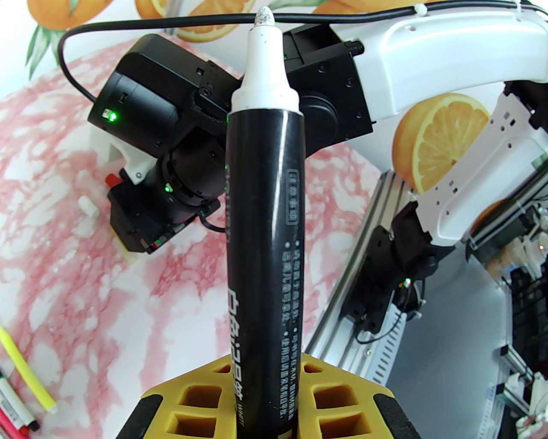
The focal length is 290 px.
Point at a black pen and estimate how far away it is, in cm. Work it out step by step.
Pixel: (263, 240)
Edge pixels: (226, 222), (304, 222)
Apparent size = 304 − 226 = 78 px
Physical size ≈ 1.3 cm
Distance = focal length × physical size / apparent size = 290 × 1.3 / 78 = 4.8 cm
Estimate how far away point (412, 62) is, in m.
0.129
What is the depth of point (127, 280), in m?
0.290
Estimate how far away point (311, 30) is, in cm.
14.1
